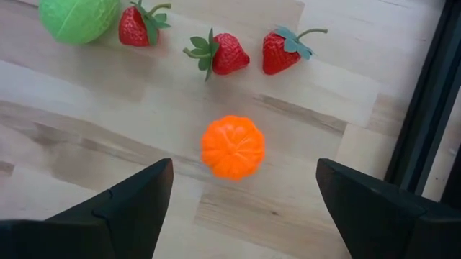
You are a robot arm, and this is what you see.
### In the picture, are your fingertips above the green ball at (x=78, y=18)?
No.

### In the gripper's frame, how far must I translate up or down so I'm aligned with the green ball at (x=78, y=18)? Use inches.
It's 2.8in up in the gripper's frame.

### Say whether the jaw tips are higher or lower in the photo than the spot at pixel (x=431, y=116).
The jaw tips are lower in the photo.

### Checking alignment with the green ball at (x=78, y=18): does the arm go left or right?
Easy: left.

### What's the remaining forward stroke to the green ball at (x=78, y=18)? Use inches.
3.6in forward.

